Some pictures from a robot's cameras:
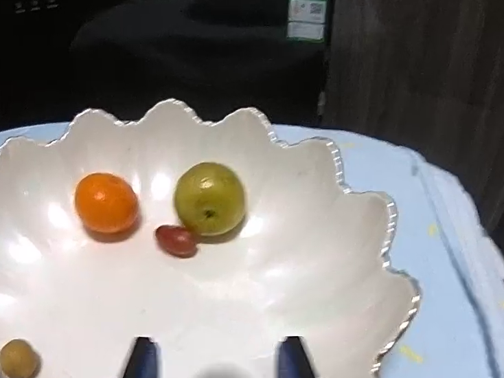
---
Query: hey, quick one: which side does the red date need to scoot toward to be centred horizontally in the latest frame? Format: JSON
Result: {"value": "right"}
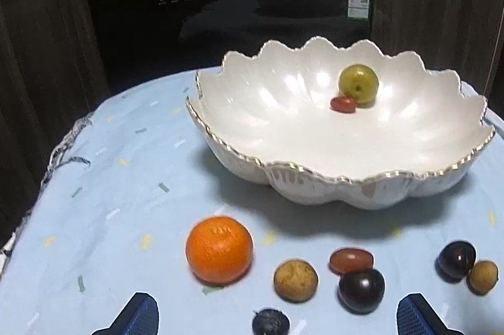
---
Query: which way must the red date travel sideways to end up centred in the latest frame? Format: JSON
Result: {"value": "left"}
